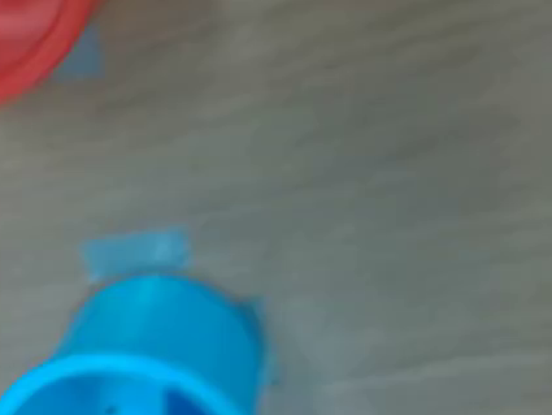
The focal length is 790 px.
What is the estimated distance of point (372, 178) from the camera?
0.30 meters

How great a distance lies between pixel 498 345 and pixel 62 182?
186 millimetres

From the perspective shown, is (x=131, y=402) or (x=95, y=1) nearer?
(x=95, y=1)

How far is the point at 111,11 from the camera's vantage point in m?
0.28

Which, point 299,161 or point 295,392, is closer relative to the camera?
point 299,161

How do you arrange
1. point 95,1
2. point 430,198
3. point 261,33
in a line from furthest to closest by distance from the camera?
point 430,198
point 261,33
point 95,1

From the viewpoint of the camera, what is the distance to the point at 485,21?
0.903 feet

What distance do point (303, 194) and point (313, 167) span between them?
0.01 metres

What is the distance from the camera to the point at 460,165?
11.65 inches

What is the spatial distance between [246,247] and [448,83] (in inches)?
3.84

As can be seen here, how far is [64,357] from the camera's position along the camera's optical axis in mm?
255

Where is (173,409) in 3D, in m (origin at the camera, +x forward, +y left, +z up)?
(0.314, 0.041, -0.081)

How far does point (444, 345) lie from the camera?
327 mm

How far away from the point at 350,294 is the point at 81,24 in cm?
16.0

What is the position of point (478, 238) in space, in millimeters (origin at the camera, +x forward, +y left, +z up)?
(307, -77, -12)

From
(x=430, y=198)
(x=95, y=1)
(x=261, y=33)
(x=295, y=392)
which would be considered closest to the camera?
(x=95, y=1)

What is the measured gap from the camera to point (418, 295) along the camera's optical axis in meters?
0.32

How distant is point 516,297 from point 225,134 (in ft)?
0.43

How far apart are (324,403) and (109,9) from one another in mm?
185

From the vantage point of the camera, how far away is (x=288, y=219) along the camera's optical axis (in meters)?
0.31

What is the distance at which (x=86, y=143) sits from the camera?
0.30 meters

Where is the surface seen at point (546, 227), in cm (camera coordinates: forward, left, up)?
(30.4, -10.0, -0.8)
